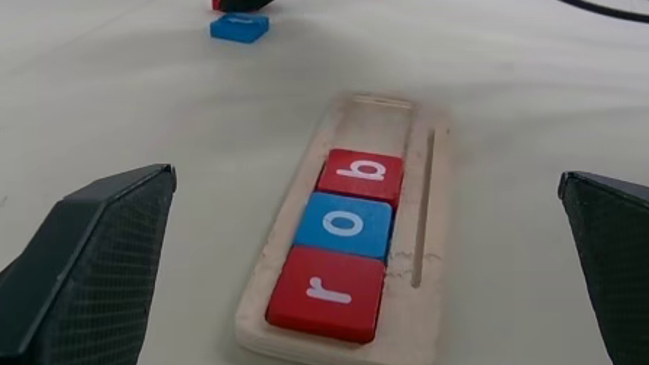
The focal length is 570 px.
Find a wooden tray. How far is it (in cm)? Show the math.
Position in the image: (415, 235)
Endpoints: (275, 215), (444, 250)
Apparent size = sqrt((444 - 275)**2 + (250 - 215)**2) = 173 px
Physical size ~ 6.9 cm
Distance from the camera = focal length * physical size / apparent size = 570 * 6.9 / 173 = 22.7 cm
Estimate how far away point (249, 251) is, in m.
0.23
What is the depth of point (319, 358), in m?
0.18
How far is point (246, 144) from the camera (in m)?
0.30
